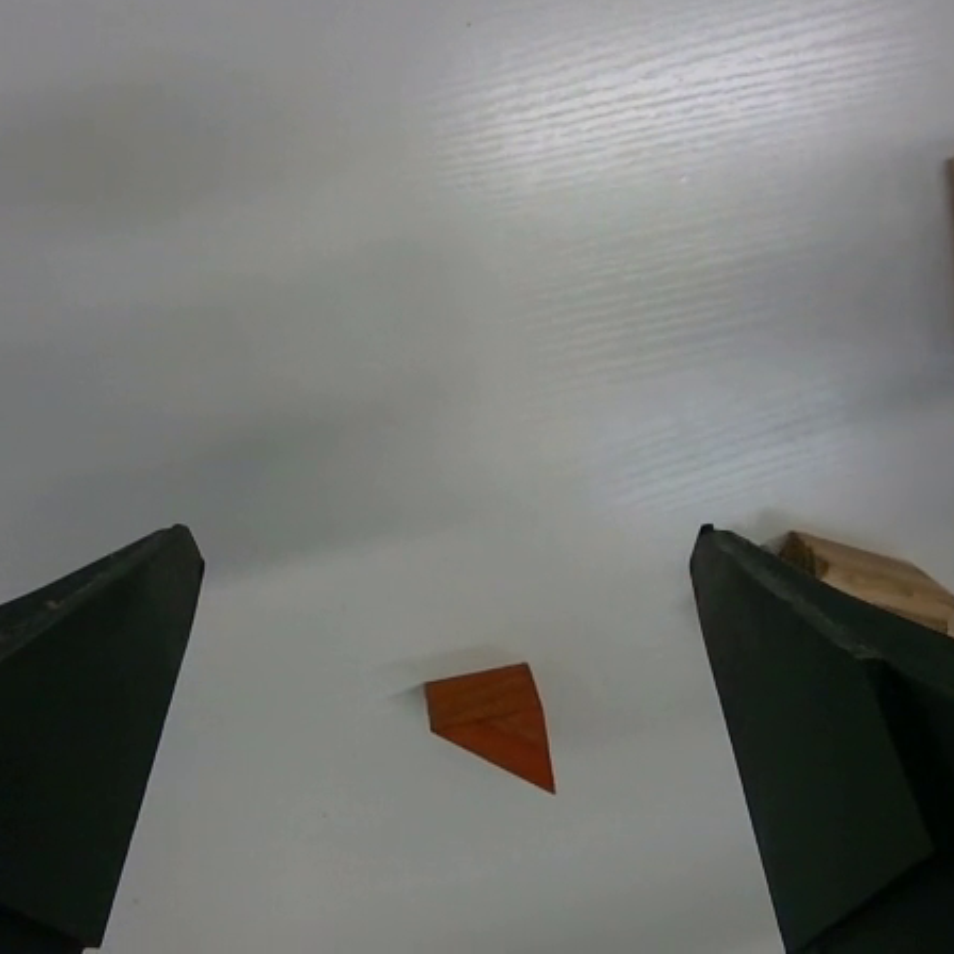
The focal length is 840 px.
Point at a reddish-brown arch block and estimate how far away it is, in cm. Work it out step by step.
Pixel: (486, 710)
Opposite edges: (452, 742), (545, 727)
Apparent size = √((545 − 452)² + (742 − 727)²) = 94 px
Actual size ≈ 3.4 cm
Depth = focal length × actual size / apparent size = 840 × 3.4 / 94 = 30.4 cm
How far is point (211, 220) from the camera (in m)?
0.259
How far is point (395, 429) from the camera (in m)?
0.289
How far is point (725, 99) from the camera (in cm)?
26.7
